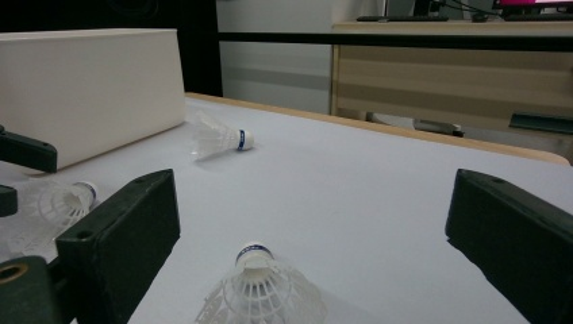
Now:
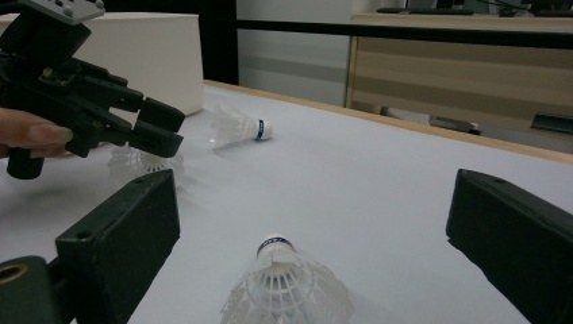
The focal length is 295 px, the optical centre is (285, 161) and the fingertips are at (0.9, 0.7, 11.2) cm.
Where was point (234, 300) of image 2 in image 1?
[211, 309]
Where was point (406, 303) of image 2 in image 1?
[387, 304]
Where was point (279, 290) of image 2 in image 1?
[258, 298]
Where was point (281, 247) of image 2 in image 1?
[258, 254]
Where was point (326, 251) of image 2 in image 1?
[306, 257]
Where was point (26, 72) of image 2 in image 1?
out of view
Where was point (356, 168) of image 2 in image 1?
[338, 173]
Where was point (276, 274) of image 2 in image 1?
[255, 282]
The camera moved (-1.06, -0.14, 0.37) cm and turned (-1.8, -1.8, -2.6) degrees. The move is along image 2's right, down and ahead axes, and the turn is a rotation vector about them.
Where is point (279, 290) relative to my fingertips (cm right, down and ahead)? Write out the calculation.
Match in image 1: (258, 298)
Lens distortion: small
Corrected for the turn = (258, 298) rotated by (1.8, 1.8, 2.6) degrees = (262, 285)
Parallax in x = 262 - 279 = -17 px
Pixels from centre = 262 - 285 = -23 px
Depth = (focal length * move right - pixels from centre * move ahead) / parallax = (295 * (-1.06) - (-23) * 0.37) / (-17) = (-312.7 - (-8.51)) / (-17) = -304.19 / (-17) = 17.9 cm
Right of the camera = (x - centre x) * depth / focal length = (279 - 285) * 17.9 / 295 = -0.4 cm
Down from the camera = (y - centre y) * depth / focal length = (290 - 161) * 17.9 / 295 = 7.8 cm
From the fingertips = (right, down, depth) - fingertips = (-0.4, 7.8, 17.9) - (0.9, 0.7, 11.2) = (-1.3, 7.1, 6.7) cm
Is that point where the fingertips would close? no
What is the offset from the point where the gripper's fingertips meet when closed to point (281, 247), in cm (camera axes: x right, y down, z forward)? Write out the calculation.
Match in image 1: (258, 254)
Lens distortion: small
Corrected for the turn = (258, 254) rotated by (1.8, 1.8, 2.6) degrees = (264, 243)
Parallax in x = 264 - 281 = -17 px
Pixels from centre = 264 - 285 = -21 px
Depth = (focal length * move right - pixels from centre * move ahead) / parallax = (295 * (-1.06) - (-21) * 0.37) / (-17) = (-312.7 - (-7.77)) / (-17) = -304.93 / (-17) = 17.9 cm
Right of the camera = (x - centre x) * depth / focal length = (281 - 285) * 17.9 / 295 = -0.2 cm
Down from the camera = (y - centre y) * depth / focal length = (247 - 161) * 17.9 / 295 = 5.2 cm
From the fingertips = (right, down, depth) - fingertips = (-0.2, 5.2, 17.9) - (0.9, 0.7, 11.2) = (-1.1, 4.5, 6.7) cm
Is that point where the fingertips would close? no
